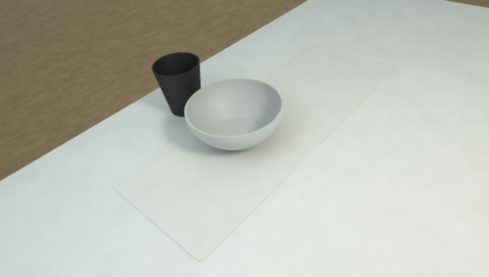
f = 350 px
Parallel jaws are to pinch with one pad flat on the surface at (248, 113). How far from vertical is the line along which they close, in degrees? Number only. 40
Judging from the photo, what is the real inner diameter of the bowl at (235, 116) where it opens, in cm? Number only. 16.3
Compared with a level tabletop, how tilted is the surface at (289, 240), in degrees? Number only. 0
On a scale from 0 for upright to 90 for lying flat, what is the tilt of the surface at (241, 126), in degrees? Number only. 90
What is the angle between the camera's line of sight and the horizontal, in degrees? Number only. 41
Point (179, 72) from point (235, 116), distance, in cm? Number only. 15.1
